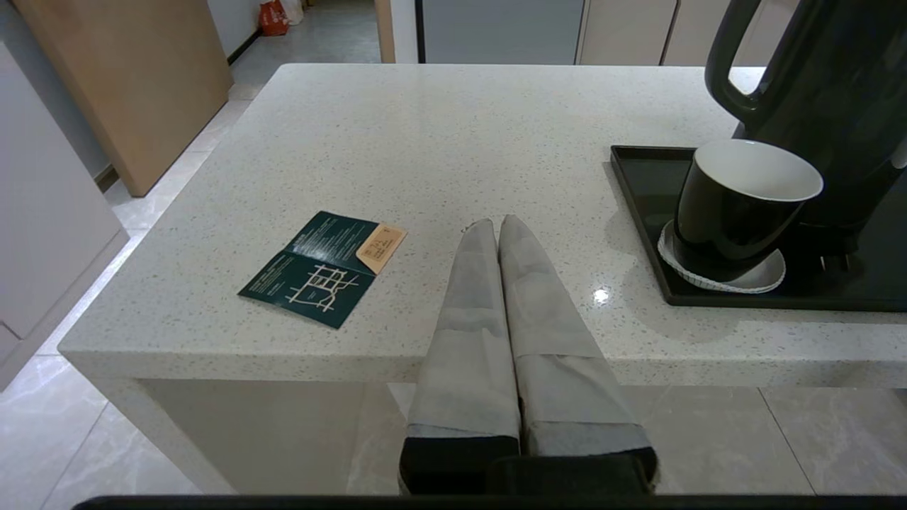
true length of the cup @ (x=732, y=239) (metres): 0.119
